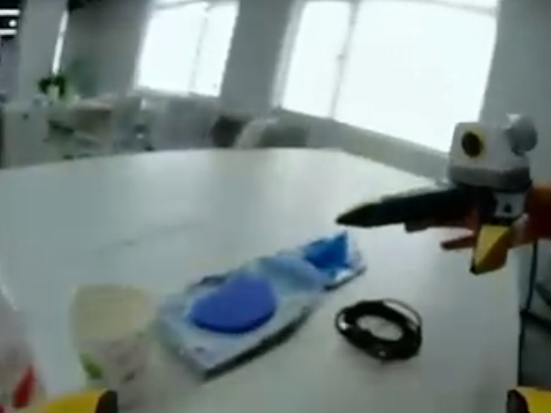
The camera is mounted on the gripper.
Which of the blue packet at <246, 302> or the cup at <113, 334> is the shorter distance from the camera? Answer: The cup sits closer.
